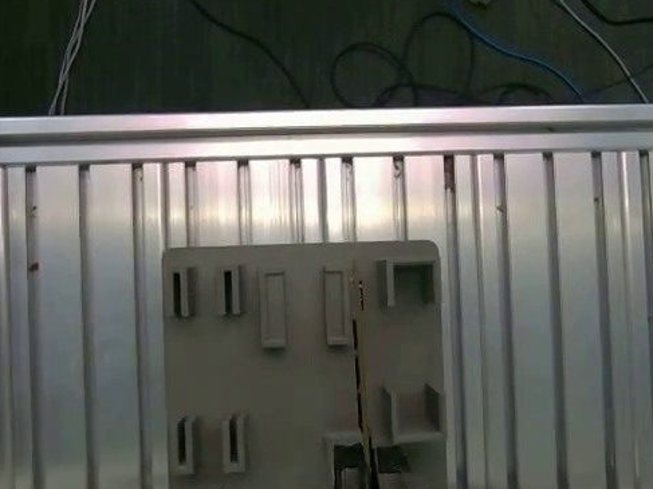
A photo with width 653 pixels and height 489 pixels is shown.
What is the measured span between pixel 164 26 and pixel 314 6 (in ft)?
1.174

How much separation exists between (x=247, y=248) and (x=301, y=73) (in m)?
0.968

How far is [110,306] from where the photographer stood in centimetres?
39.9

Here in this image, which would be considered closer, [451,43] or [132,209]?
[132,209]

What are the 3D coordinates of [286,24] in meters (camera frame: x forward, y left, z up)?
(1.281, 0.095, 0.522)

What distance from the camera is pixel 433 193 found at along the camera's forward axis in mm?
413

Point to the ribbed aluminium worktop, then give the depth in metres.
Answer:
[578,339], 0.409 metres

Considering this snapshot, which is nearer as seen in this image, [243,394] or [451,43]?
[243,394]

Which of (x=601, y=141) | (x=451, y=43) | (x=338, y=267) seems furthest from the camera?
(x=451, y=43)

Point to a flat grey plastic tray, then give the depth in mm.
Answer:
(297, 379), 391 mm

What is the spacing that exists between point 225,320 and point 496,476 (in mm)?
239

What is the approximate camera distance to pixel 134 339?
39.8 cm

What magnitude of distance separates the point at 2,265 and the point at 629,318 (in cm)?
48.5

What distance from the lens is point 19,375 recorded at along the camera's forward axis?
39.2cm

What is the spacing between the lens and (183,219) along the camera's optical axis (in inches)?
15.96

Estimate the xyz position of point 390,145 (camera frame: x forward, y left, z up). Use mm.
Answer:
(414, -50, 77)

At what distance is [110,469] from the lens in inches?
15.33

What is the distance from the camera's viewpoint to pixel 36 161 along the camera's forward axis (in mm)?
402

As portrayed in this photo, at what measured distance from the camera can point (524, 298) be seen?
0.410 metres
